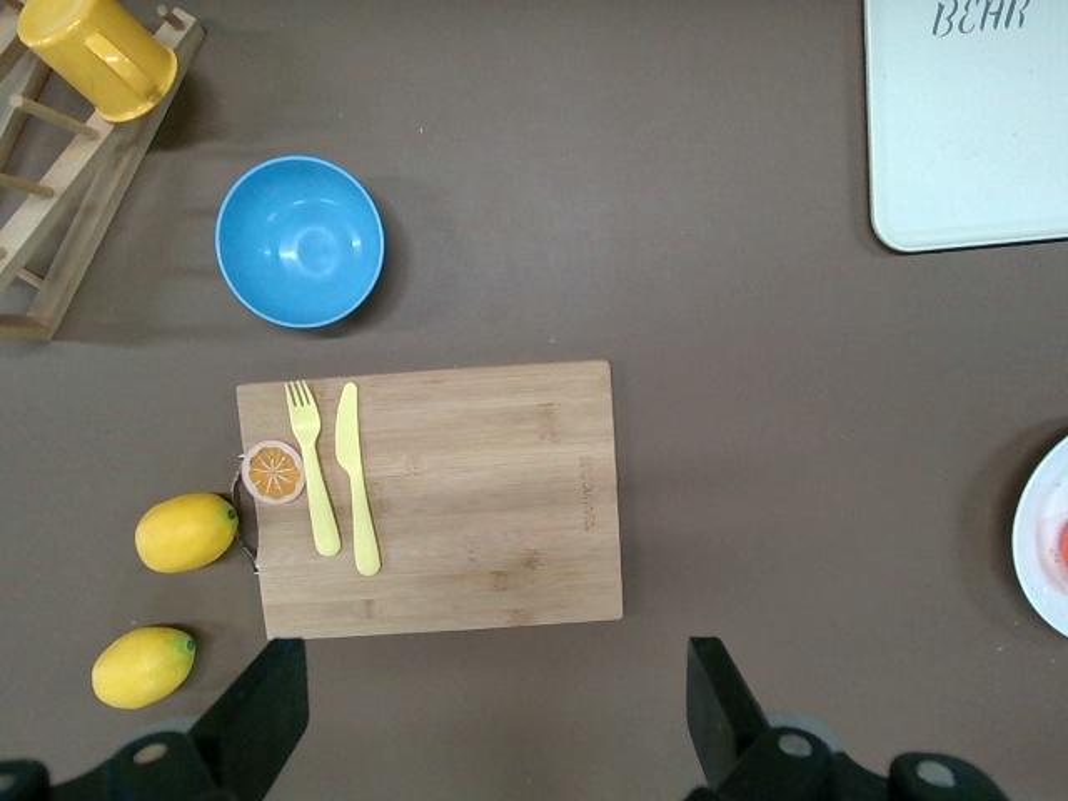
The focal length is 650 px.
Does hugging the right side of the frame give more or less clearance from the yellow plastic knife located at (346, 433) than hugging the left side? more
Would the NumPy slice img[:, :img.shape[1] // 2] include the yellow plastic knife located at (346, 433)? yes
